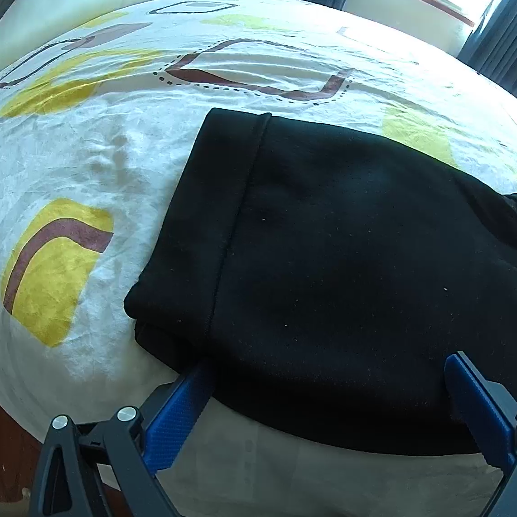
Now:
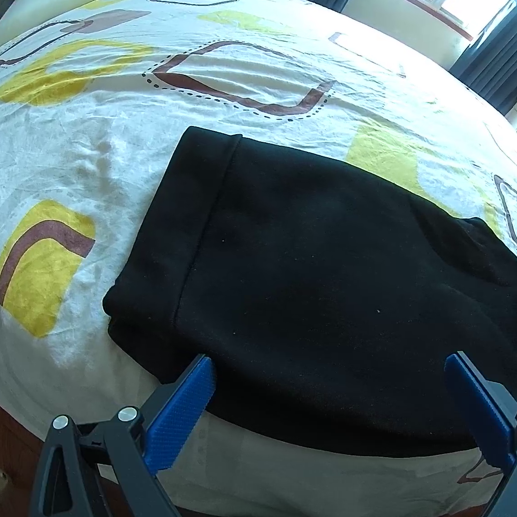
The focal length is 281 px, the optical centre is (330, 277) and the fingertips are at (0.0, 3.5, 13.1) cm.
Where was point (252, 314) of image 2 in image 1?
[304, 301]
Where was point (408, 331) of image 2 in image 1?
[474, 311]
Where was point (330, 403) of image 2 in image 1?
[402, 398]
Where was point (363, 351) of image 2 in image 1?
[432, 335]
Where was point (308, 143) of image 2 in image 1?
[339, 124]
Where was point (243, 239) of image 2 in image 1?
[284, 217]
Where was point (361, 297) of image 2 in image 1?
[423, 274]
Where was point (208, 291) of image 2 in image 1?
[249, 278]
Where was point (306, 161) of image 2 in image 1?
[343, 135]
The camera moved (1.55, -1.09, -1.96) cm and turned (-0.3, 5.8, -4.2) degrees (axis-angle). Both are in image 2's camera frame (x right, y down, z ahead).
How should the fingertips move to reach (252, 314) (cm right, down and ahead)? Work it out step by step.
Match in image 1: (304, 301)
Lens distortion: too large to triangulate
Depth by eye ≈ 13.3 cm
Right of the camera = (x - centre x) × depth / focal length = (252 - 330) × 13.3 / 281 = -3.7 cm
Down from the camera = (y - centre y) × depth / focal length = (314 - 277) × 13.3 / 281 = 1.8 cm
Offset = (right, down, depth) - fingertips = (-3.7, 1.8, 13.3) - (0.0, 3.5, 13.1) = (-3.7, -1.7, 0.2) cm
Is that point where the fingertips would close? maybe
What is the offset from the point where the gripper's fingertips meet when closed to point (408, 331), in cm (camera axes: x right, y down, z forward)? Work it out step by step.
Match in image 1: (474, 311)
Lens distortion: too large to triangulate
Depth by eye ≈ 16.9 cm
Right of the camera ≈ 4.9 cm
Down from the camera ≈ 3.4 cm
Offset = (right, down, depth) - fingertips = (4.9, 3.4, 16.9) - (0.0, 3.5, 13.1) = (4.9, -0.1, 3.8) cm
Is that point where the fingertips would close? no
